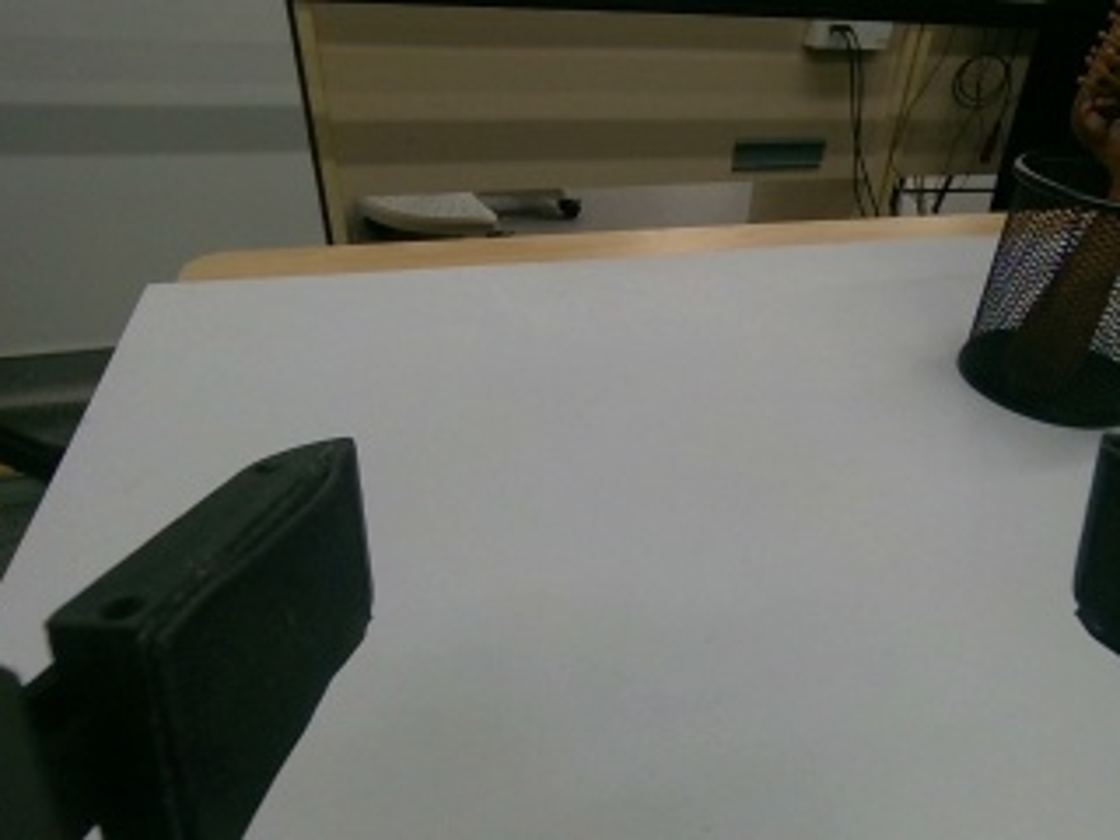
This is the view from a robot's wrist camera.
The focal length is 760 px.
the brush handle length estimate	8 centimeters
